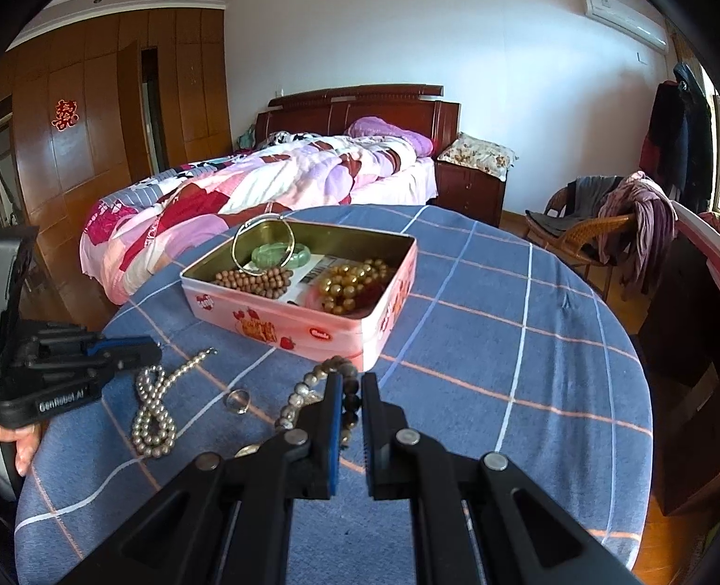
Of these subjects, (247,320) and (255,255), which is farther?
(255,255)

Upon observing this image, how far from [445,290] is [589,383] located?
16.9 cm

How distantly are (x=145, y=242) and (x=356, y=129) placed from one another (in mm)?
1739

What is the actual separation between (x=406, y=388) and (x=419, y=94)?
2.35 metres

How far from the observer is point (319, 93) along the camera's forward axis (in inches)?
86.20

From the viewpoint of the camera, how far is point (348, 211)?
1.470ft

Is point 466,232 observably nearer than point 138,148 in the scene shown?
Yes

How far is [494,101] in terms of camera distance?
5.489ft

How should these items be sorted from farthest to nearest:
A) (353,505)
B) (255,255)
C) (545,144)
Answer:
(545,144)
(255,255)
(353,505)

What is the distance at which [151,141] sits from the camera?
2.29m

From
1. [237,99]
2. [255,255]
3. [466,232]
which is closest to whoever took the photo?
[255,255]

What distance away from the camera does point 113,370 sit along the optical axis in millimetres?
130

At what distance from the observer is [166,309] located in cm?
25.6

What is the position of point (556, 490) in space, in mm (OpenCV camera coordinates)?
(117, 112, 107)

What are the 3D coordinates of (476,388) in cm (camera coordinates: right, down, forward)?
(8.3, 6.7, 18.3)

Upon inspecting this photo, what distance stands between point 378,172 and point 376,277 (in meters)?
1.14

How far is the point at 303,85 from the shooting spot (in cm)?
228.0

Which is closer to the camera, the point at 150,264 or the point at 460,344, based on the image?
the point at 460,344

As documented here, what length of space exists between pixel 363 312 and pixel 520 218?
2.37 meters

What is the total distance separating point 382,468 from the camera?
0.208 ft

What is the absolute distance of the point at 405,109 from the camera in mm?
1890

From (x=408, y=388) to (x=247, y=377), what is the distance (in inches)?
4.62

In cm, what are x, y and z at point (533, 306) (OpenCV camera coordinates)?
(17.7, 1.1, 25.5)
